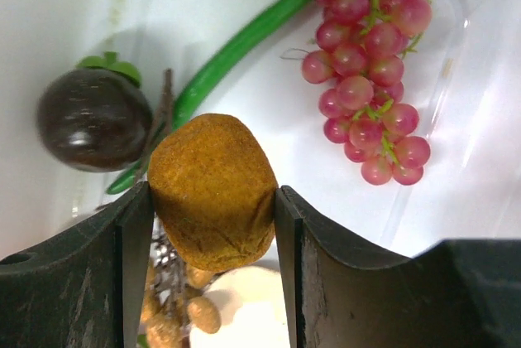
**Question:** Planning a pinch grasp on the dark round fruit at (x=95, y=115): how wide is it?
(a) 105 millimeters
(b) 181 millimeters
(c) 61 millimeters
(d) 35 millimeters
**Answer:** (c) 61 millimeters

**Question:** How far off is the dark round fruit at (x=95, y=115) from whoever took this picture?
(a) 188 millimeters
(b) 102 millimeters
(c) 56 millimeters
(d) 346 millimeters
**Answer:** (a) 188 millimeters

